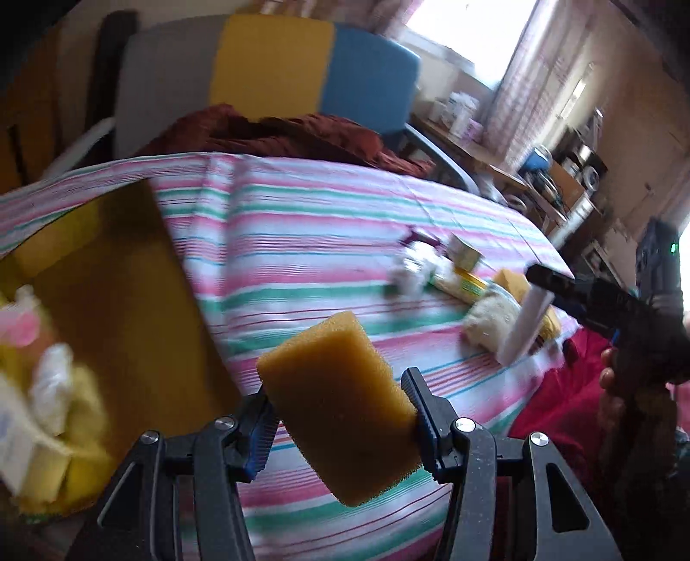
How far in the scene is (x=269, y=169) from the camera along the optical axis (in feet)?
1.206

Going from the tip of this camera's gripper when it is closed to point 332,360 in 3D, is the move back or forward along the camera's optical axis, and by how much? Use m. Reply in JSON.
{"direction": "back", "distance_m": 0.044}

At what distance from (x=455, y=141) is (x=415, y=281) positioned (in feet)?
3.465

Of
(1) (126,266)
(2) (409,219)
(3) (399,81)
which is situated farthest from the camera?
(3) (399,81)

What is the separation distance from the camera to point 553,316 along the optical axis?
0.318 m

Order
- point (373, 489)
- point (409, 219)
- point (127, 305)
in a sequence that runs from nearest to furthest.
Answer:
point (373, 489) → point (127, 305) → point (409, 219)

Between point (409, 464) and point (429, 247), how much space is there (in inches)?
10.16

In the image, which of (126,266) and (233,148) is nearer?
(126,266)

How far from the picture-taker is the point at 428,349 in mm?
251

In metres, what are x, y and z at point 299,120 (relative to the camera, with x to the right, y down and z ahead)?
(-0.099, -0.409, 0.489)

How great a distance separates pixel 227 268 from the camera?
0.245 meters

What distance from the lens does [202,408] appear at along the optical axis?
161 mm

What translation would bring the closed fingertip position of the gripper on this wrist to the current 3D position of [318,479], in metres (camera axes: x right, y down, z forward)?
(-0.017, 0.087, 0.023)

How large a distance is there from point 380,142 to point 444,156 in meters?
0.368

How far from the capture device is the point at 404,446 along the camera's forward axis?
0.086 meters

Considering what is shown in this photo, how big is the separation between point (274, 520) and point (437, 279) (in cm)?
29.4

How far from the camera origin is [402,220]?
1.274ft

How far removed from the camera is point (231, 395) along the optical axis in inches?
6.84

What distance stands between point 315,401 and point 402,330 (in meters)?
0.184

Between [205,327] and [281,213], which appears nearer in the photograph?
[205,327]

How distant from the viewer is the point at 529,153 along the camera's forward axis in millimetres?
1287

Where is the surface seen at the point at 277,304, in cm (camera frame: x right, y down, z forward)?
(-5.8, 0.2, 22.9)

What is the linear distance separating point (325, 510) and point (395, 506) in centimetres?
5.2

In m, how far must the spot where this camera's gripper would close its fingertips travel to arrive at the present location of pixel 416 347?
0.138

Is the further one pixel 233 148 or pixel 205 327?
pixel 233 148

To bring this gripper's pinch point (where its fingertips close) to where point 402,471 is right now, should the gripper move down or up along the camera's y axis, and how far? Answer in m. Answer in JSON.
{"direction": "down", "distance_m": 0.030}

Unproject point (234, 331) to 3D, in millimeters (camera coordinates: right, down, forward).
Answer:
(-90, 24, 206)
